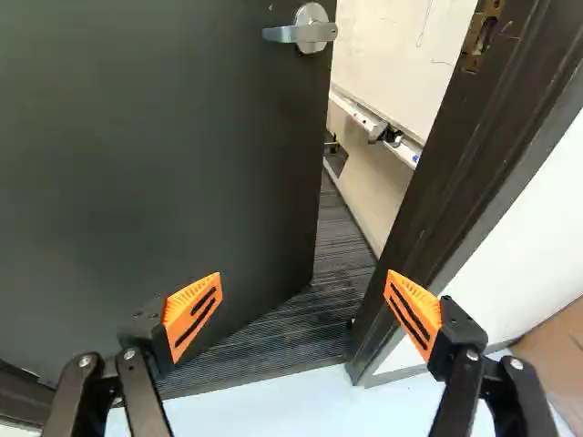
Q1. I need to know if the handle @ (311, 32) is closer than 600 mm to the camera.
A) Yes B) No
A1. A) Yes

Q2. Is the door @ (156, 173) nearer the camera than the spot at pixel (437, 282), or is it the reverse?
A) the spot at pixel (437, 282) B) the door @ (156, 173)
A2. A) the spot at pixel (437, 282)

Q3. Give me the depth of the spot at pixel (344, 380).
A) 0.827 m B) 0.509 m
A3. A) 0.827 m

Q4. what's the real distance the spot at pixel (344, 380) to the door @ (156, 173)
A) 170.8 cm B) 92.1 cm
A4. B) 92.1 cm

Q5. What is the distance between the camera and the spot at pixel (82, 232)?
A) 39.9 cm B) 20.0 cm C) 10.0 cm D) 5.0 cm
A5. A) 39.9 cm

